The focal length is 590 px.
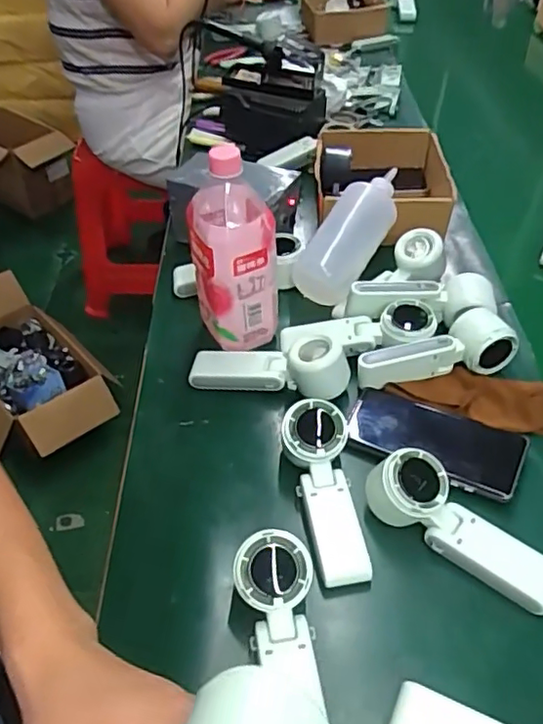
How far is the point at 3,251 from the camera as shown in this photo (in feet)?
7.24

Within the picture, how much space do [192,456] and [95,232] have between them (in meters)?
1.52

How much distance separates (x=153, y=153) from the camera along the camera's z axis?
1378mm

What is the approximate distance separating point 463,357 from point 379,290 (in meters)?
0.11

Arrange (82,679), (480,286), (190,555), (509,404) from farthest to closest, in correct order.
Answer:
(480,286) → (509,404) → (190,555) → (82,679)

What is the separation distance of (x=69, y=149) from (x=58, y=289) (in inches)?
21.03

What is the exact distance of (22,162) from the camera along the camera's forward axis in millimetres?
2062

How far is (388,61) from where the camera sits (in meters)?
1.31

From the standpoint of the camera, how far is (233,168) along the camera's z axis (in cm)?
55.5

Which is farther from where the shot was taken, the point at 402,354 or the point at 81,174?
the point at 81,174

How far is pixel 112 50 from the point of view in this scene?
127.4 centimetres

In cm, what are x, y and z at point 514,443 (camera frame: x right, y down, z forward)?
(22.6, 7.6, 55.3)

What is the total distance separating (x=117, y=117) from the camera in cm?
137.7

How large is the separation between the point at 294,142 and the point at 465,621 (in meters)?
0.76

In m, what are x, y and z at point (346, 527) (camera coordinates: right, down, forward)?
(0.063, 0.141, 0.499)

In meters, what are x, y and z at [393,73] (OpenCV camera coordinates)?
(0.243, -0.577, 1.216)

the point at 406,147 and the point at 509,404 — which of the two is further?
the point at 406,147

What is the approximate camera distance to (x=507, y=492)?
1.704 feet

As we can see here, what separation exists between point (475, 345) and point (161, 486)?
0.34 metres

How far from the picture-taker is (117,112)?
4.503ft

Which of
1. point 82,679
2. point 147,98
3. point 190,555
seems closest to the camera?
point 82,679

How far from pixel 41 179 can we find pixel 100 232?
44.9 centimetres

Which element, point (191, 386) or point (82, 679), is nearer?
point (82, 679)
